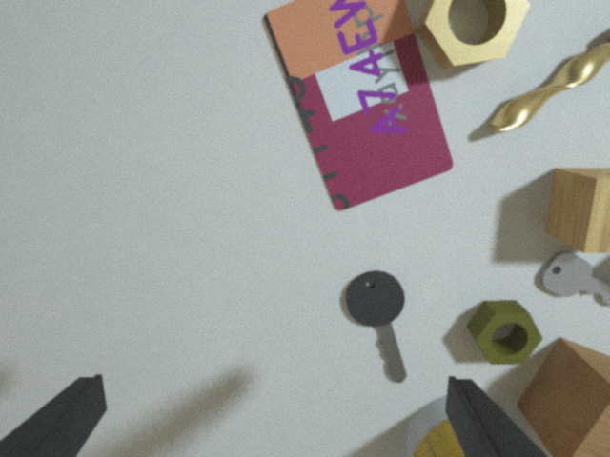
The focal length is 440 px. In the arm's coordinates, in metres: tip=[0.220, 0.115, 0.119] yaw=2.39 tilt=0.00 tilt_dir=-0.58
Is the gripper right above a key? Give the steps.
Key: at (379, 312)
Going straight down, the gripper lands at: (288, 286)
Offset right in the picture ≈ 0.043 m
Offset up in the picture ≈ -0.012 m
Picture right, in the arm's axes = (cos(yaw), sin(yaw)) = (cos(2.39), sin(2.39)) = (-0.731, 0.683)
Picture up, in the arm's axes = (-sin(yaw), cos(yaw)) = (-0.683, -0.731)
Move = offset right * picture right + offset up * picture up = 0.043 * (-0.731, 0.683) + (-0.012) * (-0.683, -0.731) = (-0.023, 0.038) m
Goal = tip + move = (0.220, 0.115) + (-0.023, 0.038) = (0.197, 0.153) m
Length of the move = sqrt((-0.023)^2 + 0.038^2) = 0.044 m
Lined up (within 0.02 m)? 0.044 >= 0.02, so no
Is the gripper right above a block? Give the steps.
Block: at (580, 208)
Going straight down, the gripper lands at: (288, 286)
Offset right in the picture ≈ 0.115 m
Offset up in the picture ≈ 0.042 m
Picture right, in the arm's axes = (cos(yaw), sin(yaw)) = (cos(2.39), sin(2.39)) = (-0.731, 0.683)
Picture up, in the arm's axes = (-sin(yaw), cos(yaw)) = (-0.683, -0.731)
Move = offset right * picture right + offset up * picture up = 0.115 * (-0.731, 0.683) + 0.042 * (-0.683, -0.731) = (-0.113, 0.048) m
Goal = tip + move = (0.220, 0.115) + (-0.113, 0.048) = (0.107, 0.163) m
Length of the move = sqrt((-0.113)^2 + 0.048^2) = 0.123 m
Lined up (within 0.02 m)? 0.123 >= 0.02, so no
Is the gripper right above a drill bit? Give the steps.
Drill bit: at (560, 82)
Going straight down, the gripper lands at: (288, 286)
Offset right in the picture ≈ 0.108 m
Offset up in the picture ≈ 0.090 m
Picture right, in the arm's axes = (cos(yaw), sin(yaw)) = (cos(2.39), sin(2.39)) = (-0.731, 0.683)
Picture up, in the arm's axes = (-sin(yaw), cos(yaw)) = (-0.683, -0.731)
Move = offset right * picture right + offset up * picture up = 0.108 * (-0.731, 0.683) + 0.090 * (-0.683, -0.731) = (-0.140, 0.008) m
Goal = tip + move = (0.220, 0.115) + (-0.140, 0.008) = (0.080, 0.123) m
Length of the move = sqrt((-0.140)^2 + 0.008^2) = 0.140 m
Lined up (within 0.02 m)? 0.140 >= 0.02, so no
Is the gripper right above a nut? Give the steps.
Nut: at (510, 344)
Going straight down, the gripper lands at: (288, 286)
Offset right in the picture ≈ 0.104 m
Offset up in the picture ≈ -0.026 m
Picture right, in the arm's axes = (cos(yaw), sin(yaw)) = (cos(2.39), sin(2.39)) = (-0.731, 0.683)
Picture up, in the arm's axes = (-sin(yaw), cos(yaw)) = (-0.683, -0.731)
Move = offset right * picture right + offset up * picture up = 0.104 * (-0.731, 0.683) + (-0.026) * (-0.683, -0.731) = (-0.058, 0.090) m
Goal = tip + move = (0.220, 0.115) + (-0.058, 0.090) = (0.162, 0.205) m
Length of the move = sqrt((-0.058)^2 + 0.090^2) = 0.107 m
Lined up (within 0.02 m)? 0.107 >= 0.02, so no
